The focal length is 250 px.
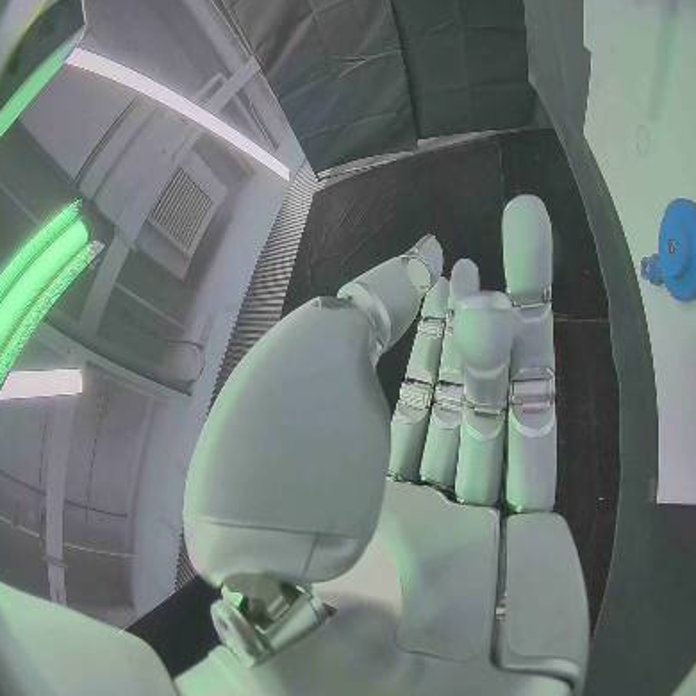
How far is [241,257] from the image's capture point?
159.1 centimetres

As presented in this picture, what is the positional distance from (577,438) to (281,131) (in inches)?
127.65

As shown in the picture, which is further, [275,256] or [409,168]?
[275,256]

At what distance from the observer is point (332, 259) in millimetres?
1110

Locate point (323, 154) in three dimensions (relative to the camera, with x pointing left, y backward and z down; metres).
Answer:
(0.164, -1.292, -0.939)

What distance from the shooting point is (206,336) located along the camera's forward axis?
1426mm

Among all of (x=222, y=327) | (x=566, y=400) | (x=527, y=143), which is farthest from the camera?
(x=222, y=327)

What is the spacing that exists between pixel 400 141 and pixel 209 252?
154.0cm

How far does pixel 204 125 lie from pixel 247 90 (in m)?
1.430

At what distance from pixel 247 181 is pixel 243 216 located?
0.526 m

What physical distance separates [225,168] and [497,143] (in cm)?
214.7

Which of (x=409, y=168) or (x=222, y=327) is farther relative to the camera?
(x=222, y=327)

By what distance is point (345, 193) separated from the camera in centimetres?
126.9

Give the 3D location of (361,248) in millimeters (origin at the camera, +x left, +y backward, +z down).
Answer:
(-56, -1035, -351)

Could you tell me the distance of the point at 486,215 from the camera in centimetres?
76.5

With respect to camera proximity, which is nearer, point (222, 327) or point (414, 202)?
point (414, 202)

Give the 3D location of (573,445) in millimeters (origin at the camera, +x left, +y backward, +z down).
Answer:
(-612, -461, 222)

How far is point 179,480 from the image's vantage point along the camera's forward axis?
46.12 inches

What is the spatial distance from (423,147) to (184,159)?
1.751m

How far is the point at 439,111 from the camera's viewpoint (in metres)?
0.901

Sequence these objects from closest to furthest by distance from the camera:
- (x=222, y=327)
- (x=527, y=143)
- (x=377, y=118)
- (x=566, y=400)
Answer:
(x=566, y=400), (x=527, y=143), (x=377, y=118), (x=222, y=327)

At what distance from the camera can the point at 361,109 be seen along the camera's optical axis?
100.7 centimetres

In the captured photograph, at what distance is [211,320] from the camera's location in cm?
145.9
